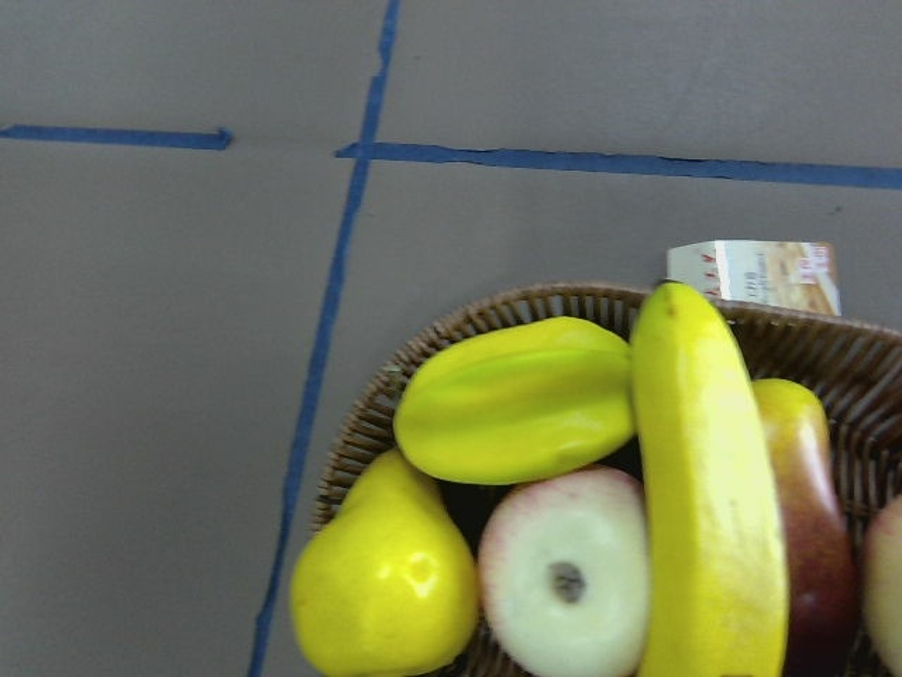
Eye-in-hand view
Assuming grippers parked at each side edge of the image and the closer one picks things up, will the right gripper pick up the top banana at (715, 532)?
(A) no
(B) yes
(B)
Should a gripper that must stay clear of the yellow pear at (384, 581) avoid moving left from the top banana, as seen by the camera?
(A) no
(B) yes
(B)
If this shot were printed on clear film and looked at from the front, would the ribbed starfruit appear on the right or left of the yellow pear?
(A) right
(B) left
(A)
